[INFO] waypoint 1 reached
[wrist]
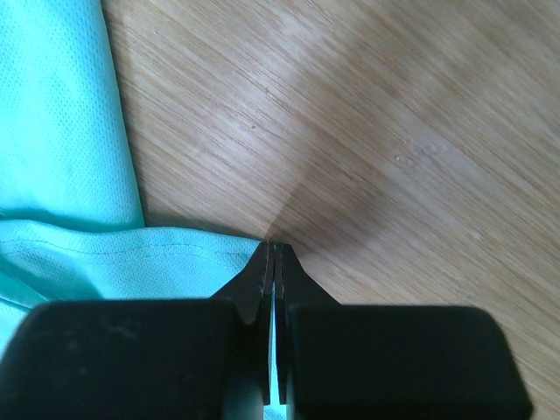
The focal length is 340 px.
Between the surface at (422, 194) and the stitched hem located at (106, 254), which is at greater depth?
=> stitched hem located at (106, 254)
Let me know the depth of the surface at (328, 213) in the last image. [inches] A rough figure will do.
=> 5
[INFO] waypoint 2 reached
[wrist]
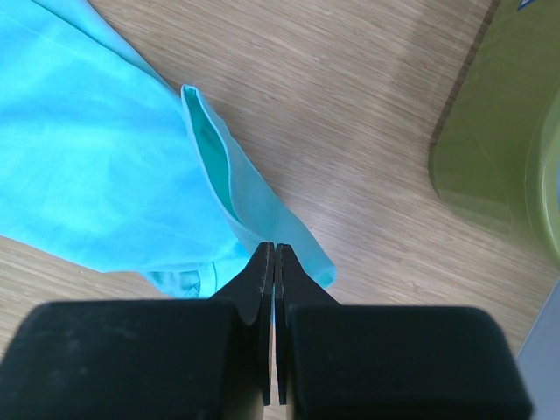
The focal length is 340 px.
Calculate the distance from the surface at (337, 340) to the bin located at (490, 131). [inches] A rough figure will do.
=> 10
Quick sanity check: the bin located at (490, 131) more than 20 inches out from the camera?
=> Nope.
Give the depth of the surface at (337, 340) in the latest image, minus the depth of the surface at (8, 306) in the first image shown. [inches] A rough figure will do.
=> -5
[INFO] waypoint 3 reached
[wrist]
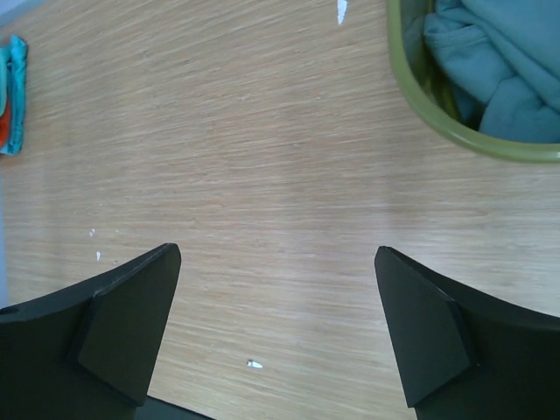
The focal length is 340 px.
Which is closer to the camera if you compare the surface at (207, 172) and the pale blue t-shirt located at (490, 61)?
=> pale blue t-shirt located at (490, 61)
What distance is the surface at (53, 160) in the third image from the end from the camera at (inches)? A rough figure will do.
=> 5
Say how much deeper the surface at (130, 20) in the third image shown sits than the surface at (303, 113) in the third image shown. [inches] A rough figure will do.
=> 5
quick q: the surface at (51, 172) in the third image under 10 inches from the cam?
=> Nope.
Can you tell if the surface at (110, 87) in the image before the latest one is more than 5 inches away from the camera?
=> Yep.
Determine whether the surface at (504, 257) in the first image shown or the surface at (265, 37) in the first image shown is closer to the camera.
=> surface at (265, 37) in the first image shown
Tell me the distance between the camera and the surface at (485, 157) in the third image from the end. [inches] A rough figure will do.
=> 5
